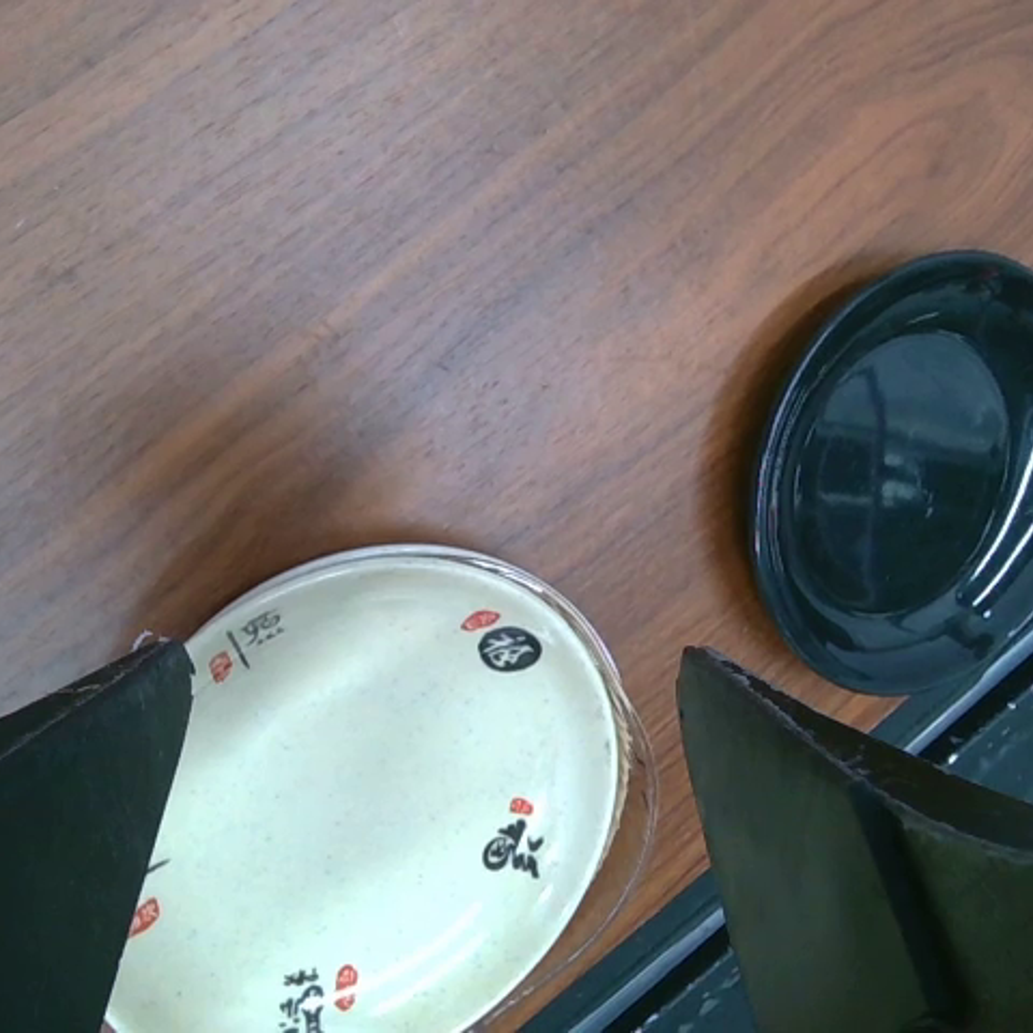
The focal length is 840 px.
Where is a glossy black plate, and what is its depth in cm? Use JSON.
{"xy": [928, 465], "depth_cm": 29.3}
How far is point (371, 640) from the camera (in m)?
0.22
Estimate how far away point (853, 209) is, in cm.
26.6
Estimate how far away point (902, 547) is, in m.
0.30
